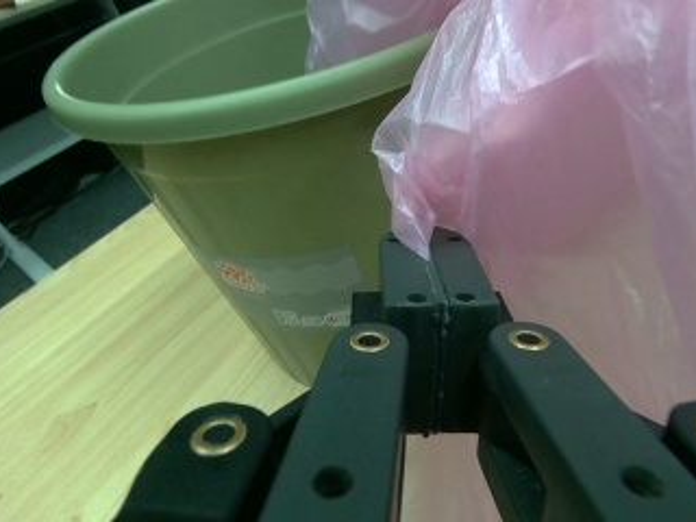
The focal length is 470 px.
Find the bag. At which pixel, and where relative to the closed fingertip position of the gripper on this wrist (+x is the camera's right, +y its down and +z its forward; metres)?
(627,185), offset (0.060, -0.029, 0.014)

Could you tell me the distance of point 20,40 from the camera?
168.8 centimetres

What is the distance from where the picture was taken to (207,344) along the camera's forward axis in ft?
1.137

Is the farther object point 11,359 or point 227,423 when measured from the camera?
point 11,359

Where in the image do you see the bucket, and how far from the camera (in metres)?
(238, 205), 0.178 metres

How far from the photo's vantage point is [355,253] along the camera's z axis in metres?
0.195

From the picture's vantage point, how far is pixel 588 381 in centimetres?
6.3

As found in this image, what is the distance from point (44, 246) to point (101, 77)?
6.161ft

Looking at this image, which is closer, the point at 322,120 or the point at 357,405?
the point at 357,405

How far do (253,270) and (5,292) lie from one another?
1820 mm

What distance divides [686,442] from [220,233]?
0.172m

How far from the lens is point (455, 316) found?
3.31 inches

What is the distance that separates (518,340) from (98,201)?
2.193 m

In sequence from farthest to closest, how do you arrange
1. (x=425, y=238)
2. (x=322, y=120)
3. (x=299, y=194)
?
(x=299, y=194), (x=322, y=120), (x=425, y=238)

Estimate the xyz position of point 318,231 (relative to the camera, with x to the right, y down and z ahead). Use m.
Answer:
(-0.011, -0.011, 0.184)

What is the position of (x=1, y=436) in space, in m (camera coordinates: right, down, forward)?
(-0.231, 0.117, 0.331)

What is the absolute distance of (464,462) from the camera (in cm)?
24.2

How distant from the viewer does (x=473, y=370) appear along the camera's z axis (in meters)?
0.086

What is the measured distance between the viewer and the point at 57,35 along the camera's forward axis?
5.755 ft
